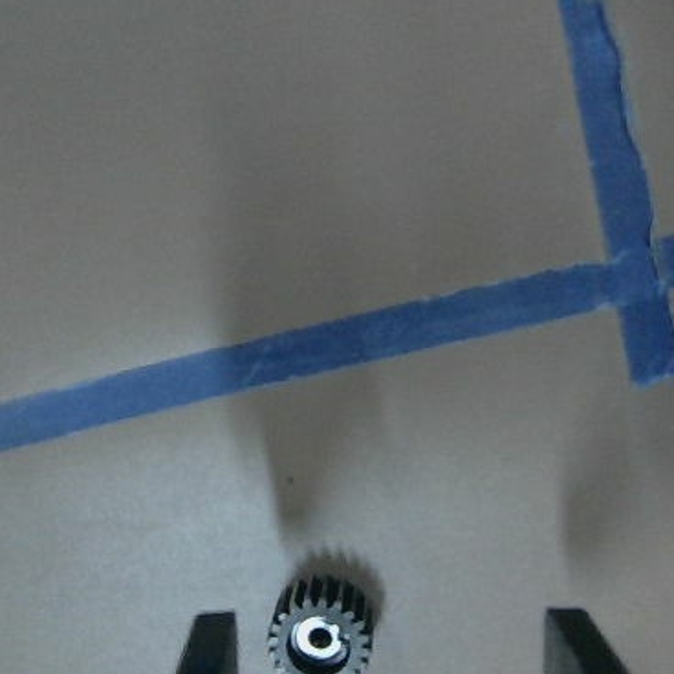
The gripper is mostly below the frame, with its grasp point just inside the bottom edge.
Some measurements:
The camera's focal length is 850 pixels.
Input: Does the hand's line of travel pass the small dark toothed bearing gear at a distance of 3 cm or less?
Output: yes
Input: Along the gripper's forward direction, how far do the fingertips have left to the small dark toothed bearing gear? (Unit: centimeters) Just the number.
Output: 1.8
